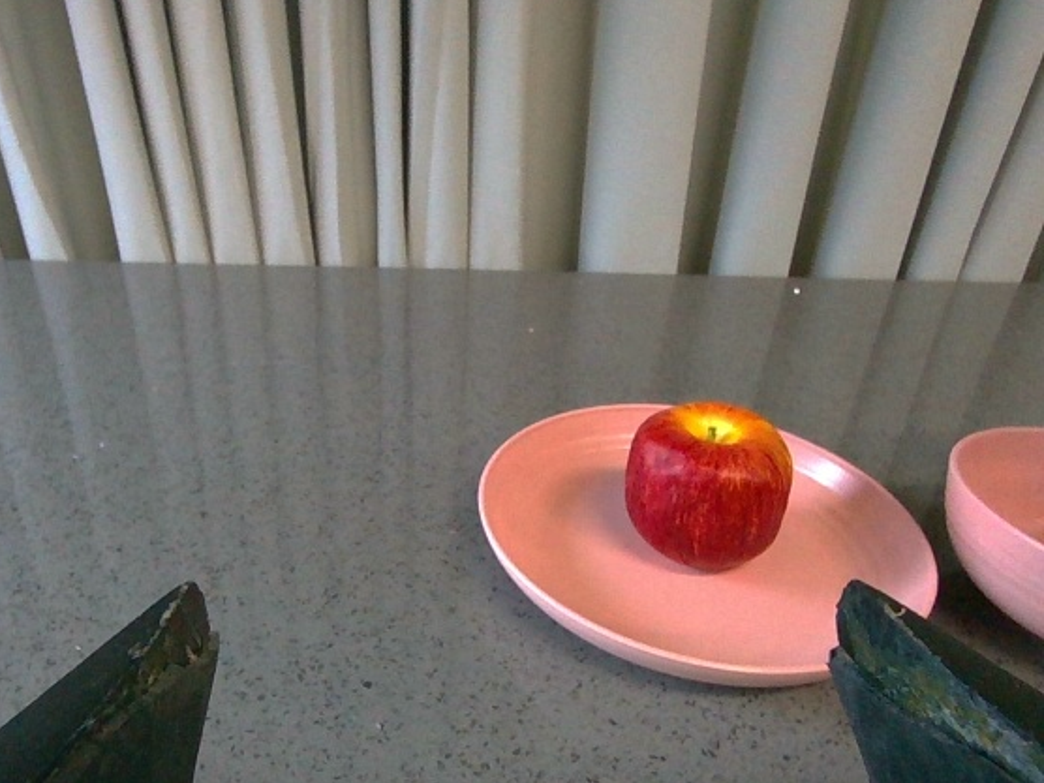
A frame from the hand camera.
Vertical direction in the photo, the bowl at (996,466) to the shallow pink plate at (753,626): down.
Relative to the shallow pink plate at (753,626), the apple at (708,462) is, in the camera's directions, 0.02 metres to the left, 0.07 metres up and 0.01 metres back.
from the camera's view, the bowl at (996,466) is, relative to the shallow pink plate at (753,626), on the right.
